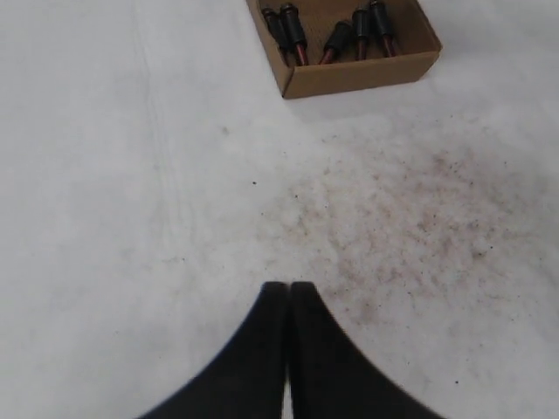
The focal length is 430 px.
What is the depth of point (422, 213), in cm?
37.6
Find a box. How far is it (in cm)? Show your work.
Location: (358, 78)
Opposite edges: (264, 49), (441, 49)
Size in pixels = 441 - 264 = 177 px
True size ~ 17.0 cm
Distance from the camera = focal length * true size / size in pixels = 430 * 17.0 / 177 = 41.3 cm
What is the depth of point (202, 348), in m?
0.292
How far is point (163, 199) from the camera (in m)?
0.333
